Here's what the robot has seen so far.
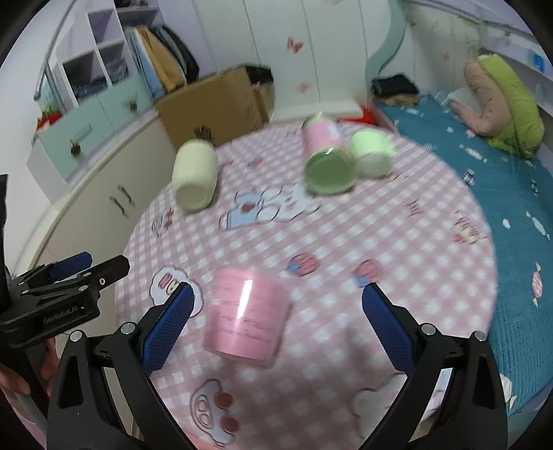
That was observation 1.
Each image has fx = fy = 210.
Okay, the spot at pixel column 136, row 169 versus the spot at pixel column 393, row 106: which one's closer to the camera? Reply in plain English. Comparing the spot at pixel column 136, row 169 and the spot at pixel column 393, row 106, the smaller distance from the camera belongs to the spot at pixel column 136, row 169.
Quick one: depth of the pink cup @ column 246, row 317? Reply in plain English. Measured from the camera, the pink cup @ column 246, row 317 is 0.138 m away.
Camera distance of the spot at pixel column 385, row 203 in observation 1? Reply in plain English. Looking through the camera, the spot at pixel column 385, row 203 in observation 1 is about 0.243 m away.
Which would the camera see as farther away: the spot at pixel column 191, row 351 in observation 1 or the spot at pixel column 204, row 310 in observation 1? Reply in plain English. Between the spot at pixel column 191, row 351 in observation 1 and the spot at pixel column 204, row 310 in observation 1, the object deeper in the scene is the spot at pixel column 204, row 310 in observation 1.
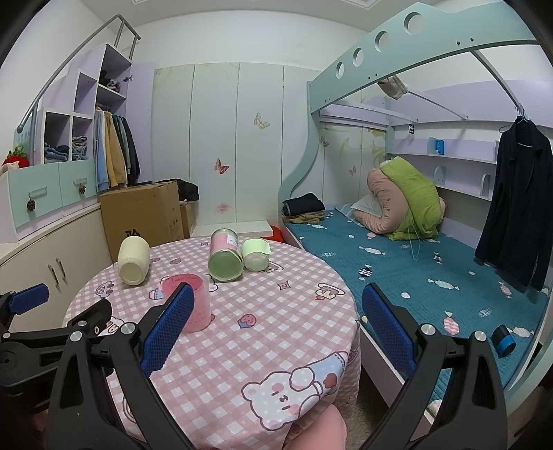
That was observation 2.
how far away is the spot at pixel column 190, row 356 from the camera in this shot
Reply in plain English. The spot at pixel column 190, row 356 is at a depth of 0.217 m.
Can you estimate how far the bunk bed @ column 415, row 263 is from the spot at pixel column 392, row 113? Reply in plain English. The Euclidean distance from the spot at pixel column 392, row 113 to the bunk bed @ column 415, row 263 measures 1.280 m.
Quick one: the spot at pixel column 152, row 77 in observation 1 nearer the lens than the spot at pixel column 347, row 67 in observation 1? yes
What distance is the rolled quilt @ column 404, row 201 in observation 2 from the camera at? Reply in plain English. The camera sees the rolled quilt @ column 404, row 201 in observation 2 at a depth of 1.263 m.
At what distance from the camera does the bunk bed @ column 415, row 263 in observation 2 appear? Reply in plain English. Looking through the camera, the bunk bed @ column 415, row 263 in observation 2 is about 0.968 m away.
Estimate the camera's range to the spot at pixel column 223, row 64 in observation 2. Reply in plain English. Looking through the camera, the spot at pixel column 223, row 64 in observation 2 is about 1.420 m away.
